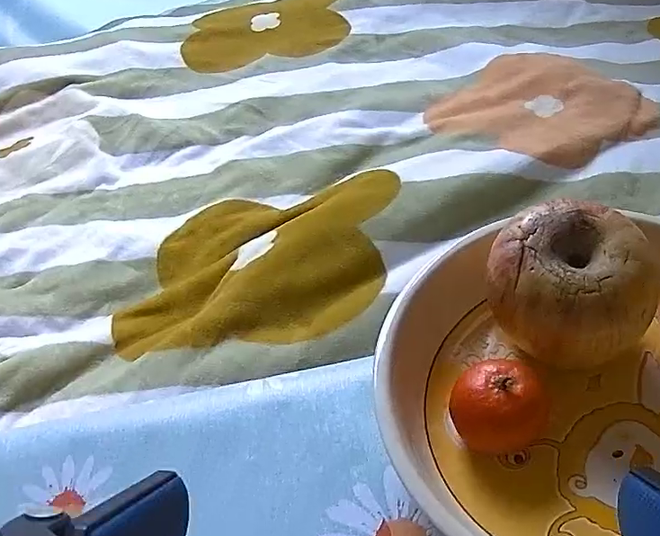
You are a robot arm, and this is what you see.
Q: Where along the depth axis is the point at <245, 439>, counting from the camera? (Unit: centimeters)
A: approximately 27.9 cm
Q: Which sits closer to the camera, the point at <557, 381> or the point at <45, 197>, in this frame?
A: the point at <557, 381>
Q: How far do you reckon the point at <607, 290> is from the point at <45, 197>? (Unit: centimeters)
A: approximately 71.5 cm
Q: Find the distance between the point at <515, 523> and the camera. (Unit: centimeters)
A: approximately 22.8 cm
Q: how far away is the point at <225, 110> from the camera in this shot
(Unit: centimeters)
A: approximately 85.1 cm
